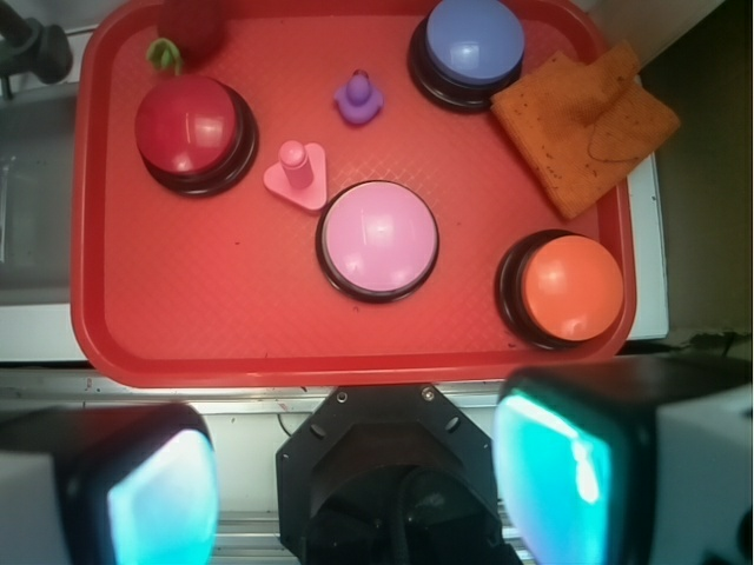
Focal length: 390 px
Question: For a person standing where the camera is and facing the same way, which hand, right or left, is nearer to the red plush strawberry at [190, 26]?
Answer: left

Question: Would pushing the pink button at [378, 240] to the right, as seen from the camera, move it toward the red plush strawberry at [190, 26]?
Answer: no

